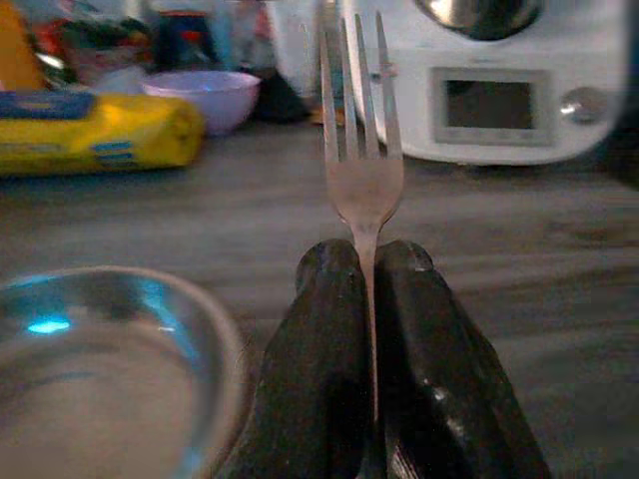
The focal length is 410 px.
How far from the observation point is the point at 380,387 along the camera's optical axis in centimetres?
7.2

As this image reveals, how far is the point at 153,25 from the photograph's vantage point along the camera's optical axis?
539 mm

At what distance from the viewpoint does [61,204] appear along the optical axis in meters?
0.33

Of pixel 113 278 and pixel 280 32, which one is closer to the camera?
pixel 113 278

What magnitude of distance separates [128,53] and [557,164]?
20.20 inches

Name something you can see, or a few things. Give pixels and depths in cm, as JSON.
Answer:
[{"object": "fork", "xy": [365, 188], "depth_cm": 10.9}]

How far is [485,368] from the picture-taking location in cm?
6.1

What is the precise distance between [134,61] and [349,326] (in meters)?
0.56

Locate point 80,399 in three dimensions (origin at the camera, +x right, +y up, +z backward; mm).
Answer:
(-98, -67, -166)

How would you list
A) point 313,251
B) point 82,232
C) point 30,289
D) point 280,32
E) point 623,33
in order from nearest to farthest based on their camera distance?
point 313,251 < point 30,289 < point 82,232 < point 623,33 < point 280,32

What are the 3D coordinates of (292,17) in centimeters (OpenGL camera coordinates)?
(-3.6, 28.5, -53.1)

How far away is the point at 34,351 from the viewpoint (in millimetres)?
182

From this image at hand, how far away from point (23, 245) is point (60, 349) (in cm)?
12.9

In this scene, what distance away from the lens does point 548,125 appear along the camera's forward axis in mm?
377

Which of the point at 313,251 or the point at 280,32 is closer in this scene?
the point at 313,251

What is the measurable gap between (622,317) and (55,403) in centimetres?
28.0

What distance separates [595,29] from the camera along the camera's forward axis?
1.299ft

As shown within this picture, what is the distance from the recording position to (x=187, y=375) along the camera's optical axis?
0.546ft
